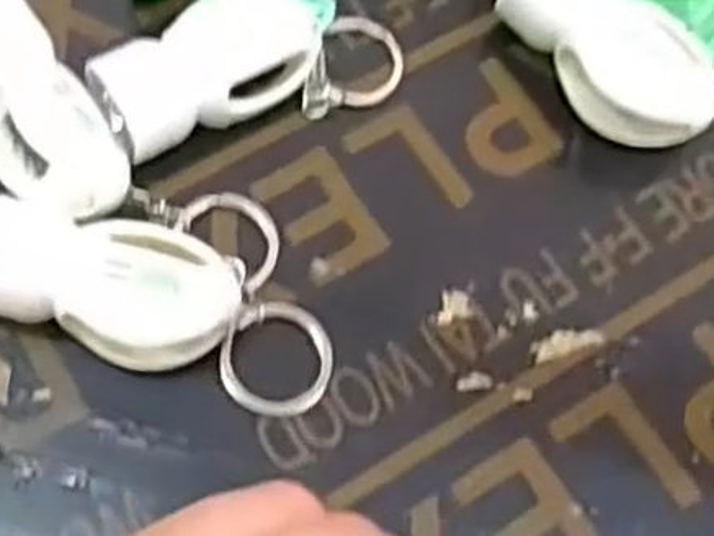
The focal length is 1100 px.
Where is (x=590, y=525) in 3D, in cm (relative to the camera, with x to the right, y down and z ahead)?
(5.8, 6.5, 29.1)

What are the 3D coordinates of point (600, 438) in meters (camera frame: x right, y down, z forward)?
(0.063, 0.045, 0.301)

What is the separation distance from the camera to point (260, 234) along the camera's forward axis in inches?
12.05

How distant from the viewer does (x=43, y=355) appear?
286mm

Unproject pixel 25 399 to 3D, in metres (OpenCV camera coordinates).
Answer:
(-0.087, 0.034, 0.281)

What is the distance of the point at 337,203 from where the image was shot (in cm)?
31.5

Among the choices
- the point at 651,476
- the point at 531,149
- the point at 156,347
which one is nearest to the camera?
the point at 156,347

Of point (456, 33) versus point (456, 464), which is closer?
point (456, 464)

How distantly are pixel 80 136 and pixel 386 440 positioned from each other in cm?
11.3

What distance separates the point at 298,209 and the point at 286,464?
2.83 inches

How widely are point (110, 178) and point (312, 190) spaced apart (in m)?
0.059

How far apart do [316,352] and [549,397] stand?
0.208ft

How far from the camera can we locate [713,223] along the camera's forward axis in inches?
12.97

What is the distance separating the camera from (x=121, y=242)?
0.273 meters

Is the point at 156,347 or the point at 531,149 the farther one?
the point at 531,149

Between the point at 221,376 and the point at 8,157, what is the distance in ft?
0.267

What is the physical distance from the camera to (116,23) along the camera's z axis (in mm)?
329

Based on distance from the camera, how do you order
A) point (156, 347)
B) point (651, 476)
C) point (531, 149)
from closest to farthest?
point (156, 347)
point (651, 476)
point (531, 149)

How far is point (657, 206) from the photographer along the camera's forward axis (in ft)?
1.084

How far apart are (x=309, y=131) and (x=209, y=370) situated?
0.257 ft

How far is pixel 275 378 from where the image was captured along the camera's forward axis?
0.954ft

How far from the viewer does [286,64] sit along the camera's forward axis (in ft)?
1.020

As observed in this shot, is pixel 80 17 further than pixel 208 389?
Yes
